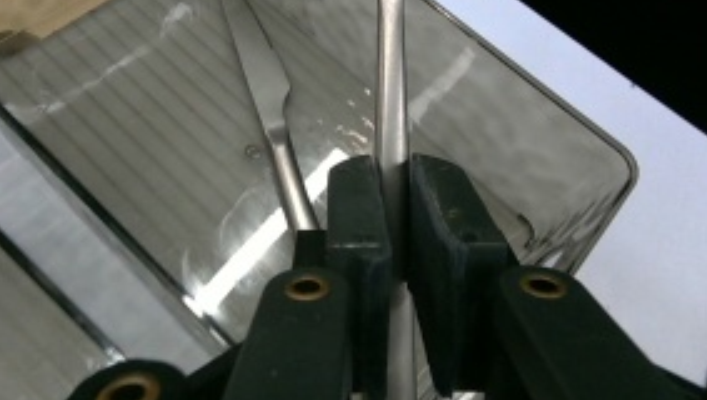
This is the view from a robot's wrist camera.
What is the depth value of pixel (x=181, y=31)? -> 0.283 metres
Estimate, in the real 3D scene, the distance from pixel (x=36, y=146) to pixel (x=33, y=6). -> 0.133 metres
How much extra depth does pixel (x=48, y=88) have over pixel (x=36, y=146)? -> 0.091 metres
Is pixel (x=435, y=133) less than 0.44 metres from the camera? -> Yes
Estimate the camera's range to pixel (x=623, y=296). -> 0.270 metres
